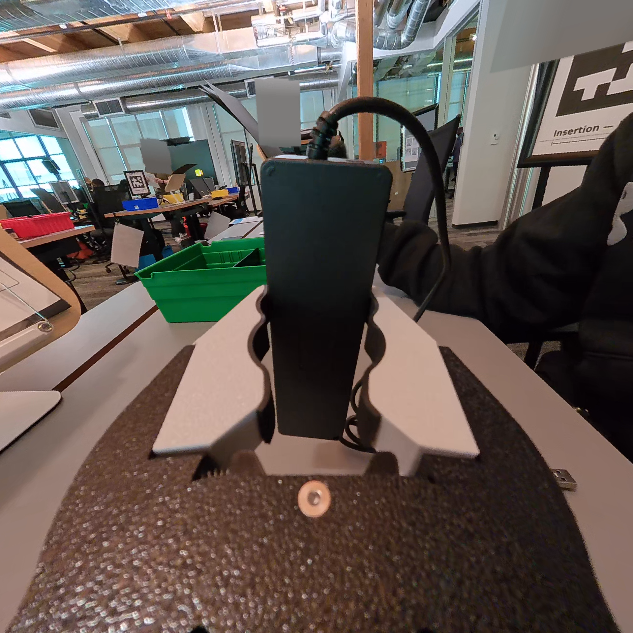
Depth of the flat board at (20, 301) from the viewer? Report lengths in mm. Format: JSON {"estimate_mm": 288}
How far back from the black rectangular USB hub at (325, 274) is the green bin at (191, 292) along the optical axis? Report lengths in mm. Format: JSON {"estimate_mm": 334}
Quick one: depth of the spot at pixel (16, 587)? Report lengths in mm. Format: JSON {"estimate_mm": 176}
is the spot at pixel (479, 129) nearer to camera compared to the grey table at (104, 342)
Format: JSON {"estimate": false}
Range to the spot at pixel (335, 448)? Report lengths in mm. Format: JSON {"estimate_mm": 238}
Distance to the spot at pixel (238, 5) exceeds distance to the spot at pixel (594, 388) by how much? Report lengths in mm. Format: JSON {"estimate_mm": 3238}
